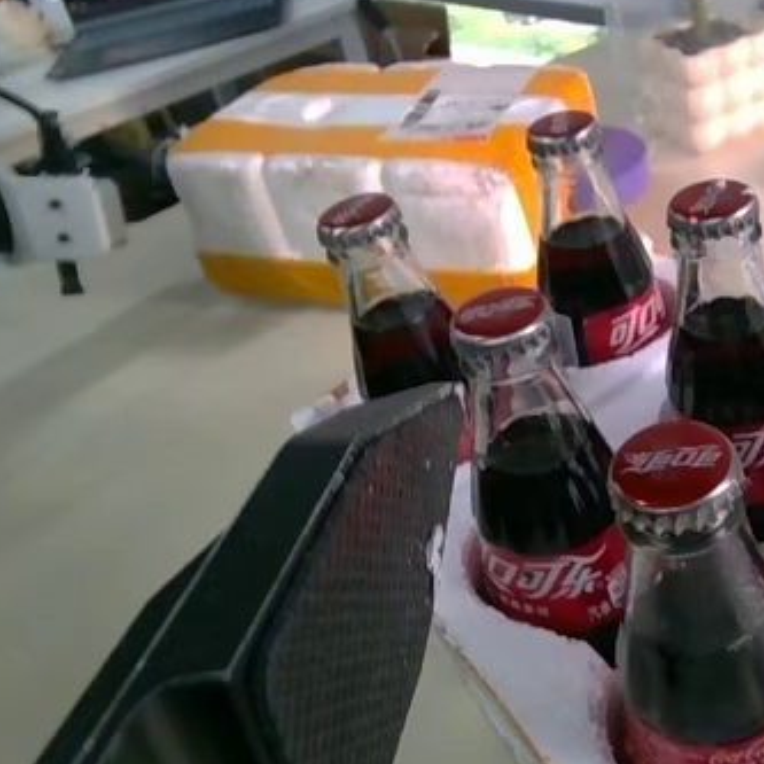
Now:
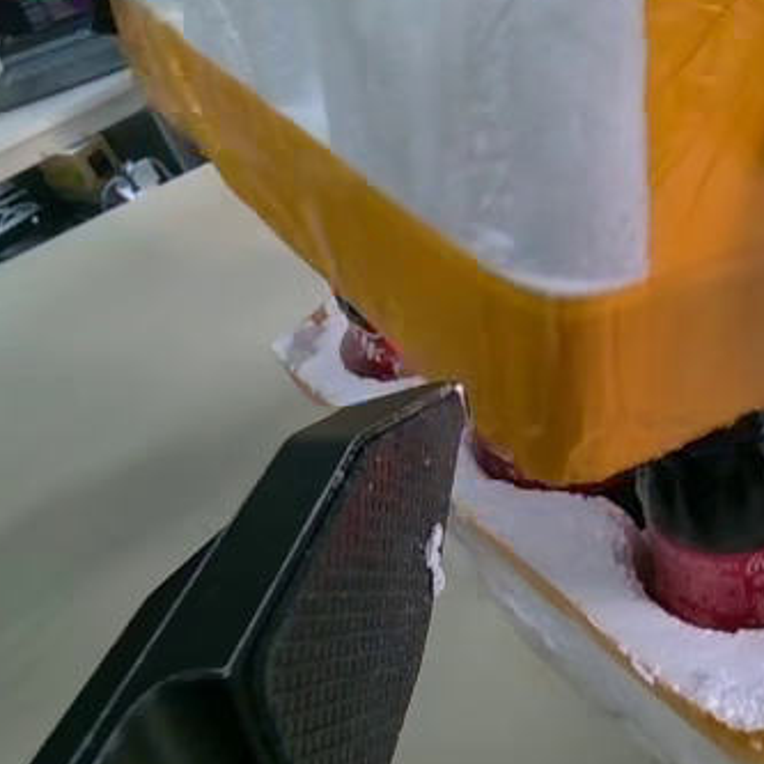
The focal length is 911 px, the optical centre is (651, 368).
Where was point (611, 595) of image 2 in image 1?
[580, 755]
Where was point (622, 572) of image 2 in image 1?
[594, 731]
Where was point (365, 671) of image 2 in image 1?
on the gripper
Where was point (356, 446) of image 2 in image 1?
on the gripper
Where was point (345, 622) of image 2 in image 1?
on the gripper
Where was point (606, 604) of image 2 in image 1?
out of view
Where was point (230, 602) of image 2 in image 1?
on the gripper
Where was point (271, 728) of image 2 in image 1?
on the gripper
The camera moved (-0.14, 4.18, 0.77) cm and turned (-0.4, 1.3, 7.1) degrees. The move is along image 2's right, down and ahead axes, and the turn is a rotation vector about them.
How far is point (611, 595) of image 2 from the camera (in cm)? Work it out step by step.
Match in image 1: (580, 755)
Lens distortion: small
Without the rotation = (580, 755) rotated by (0.4, -1.3, -7.1) degrees = (607, 755)
Disparity in y = 755 - 595 = 160 px
Pixels from centre = 755 - 368 = 387 px
Depth = (focal length * move down - pixels from centre * move ahead) / disparity = (911 * 4.18 - 387 * 0.77) / 160 = (3807.98 - 297.99) / 160 = 3509.99 / 160 = 21.9 cm
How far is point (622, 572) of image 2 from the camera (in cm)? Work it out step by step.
Match in image 1: (594, 731)
Lens distortion: small
Without the rotation = (594, 731) rotated by (0.4, -1.3, -7.1) degrees = (618, 730)
Disparity in y = 730 - 572 = 158 px
Pixels from centre = 730 - 368 = 362 px
Depth = (focal length * move down - pixels from centre * move ahead) / disparity = (911 * 4.18 - 362 * 0.77) / 158 = (3807.98 - 278.74) / 158 = 3529.24 / 158 = 22.3 cm
